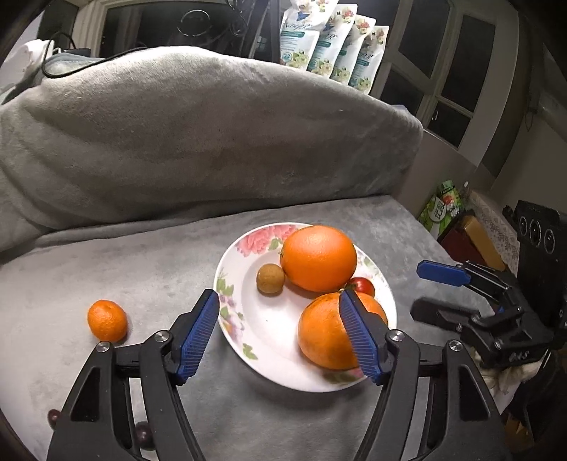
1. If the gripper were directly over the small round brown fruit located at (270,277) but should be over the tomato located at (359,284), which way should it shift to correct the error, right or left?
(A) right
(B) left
A
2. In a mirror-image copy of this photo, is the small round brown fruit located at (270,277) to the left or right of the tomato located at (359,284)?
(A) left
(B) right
B
